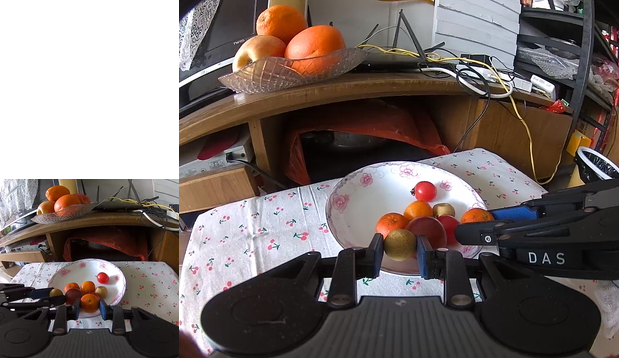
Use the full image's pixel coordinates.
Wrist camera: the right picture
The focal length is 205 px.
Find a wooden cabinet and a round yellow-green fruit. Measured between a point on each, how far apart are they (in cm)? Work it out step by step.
Wooden cabinet: at (344, 91), depth ~ 24.1 cm
Round yellow-green fruit: at (399, 244), depth ~ 14.1 cm
Gap across the image ~ 18.5 cm
Depth gap = 24.1 - 14.1 = 10.0 cm
Distance = sqrt(gap across the image**2 + depth gap**2) = sqrt(18.5**2 + 10.0**2) = 21.0 cm
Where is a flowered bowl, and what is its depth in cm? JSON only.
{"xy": [340, 200], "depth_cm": 23.1}
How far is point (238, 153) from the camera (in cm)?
24.0
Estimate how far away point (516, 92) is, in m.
0.365
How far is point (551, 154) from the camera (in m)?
0.514
